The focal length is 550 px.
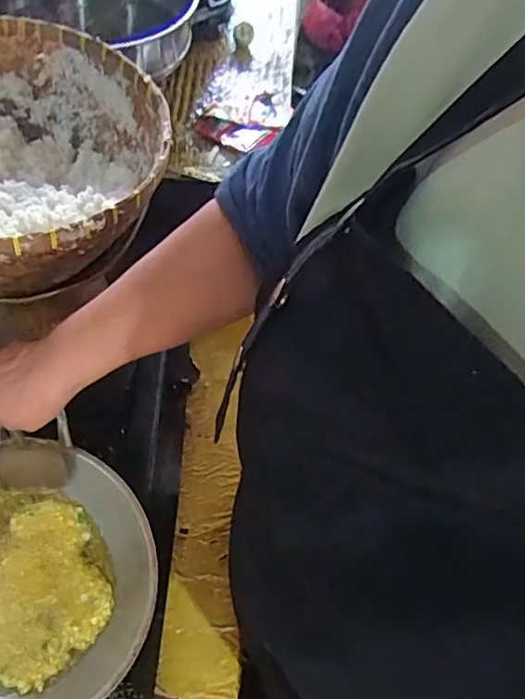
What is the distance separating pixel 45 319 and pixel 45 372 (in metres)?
0.262

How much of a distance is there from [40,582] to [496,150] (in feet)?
2.262

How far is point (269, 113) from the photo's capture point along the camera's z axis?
43.55 inches

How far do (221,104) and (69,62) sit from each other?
1.517 ft

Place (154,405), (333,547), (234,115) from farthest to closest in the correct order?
1. (234,115)
2. (154,405)
3. (333,547)

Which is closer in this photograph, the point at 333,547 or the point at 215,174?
the point at 333,547

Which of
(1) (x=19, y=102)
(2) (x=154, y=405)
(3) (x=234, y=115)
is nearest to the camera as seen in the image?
(1) (x=19, y=102)

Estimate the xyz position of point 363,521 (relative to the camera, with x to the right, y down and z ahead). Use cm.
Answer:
(3.8, 7.4, 23.1)

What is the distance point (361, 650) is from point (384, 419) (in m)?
0.093

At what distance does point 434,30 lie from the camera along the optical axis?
230 millimetres

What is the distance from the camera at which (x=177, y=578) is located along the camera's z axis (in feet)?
2.808

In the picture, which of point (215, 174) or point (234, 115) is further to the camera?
point (234, 115)

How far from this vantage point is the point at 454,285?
219mm

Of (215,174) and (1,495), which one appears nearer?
(1,495)

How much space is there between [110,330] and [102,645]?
450mm

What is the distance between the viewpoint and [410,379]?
208 mm

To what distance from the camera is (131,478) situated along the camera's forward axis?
86.2 cm

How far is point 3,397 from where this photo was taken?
43.5 cm

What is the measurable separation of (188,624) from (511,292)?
0.795 metres

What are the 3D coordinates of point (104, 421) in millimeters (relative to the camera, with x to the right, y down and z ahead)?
(-270, 129, 874)

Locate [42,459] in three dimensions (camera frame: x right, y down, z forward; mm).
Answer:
(-309, 158, 700)

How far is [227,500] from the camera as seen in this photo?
952mm

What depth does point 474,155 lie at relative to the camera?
21.9 centimetres
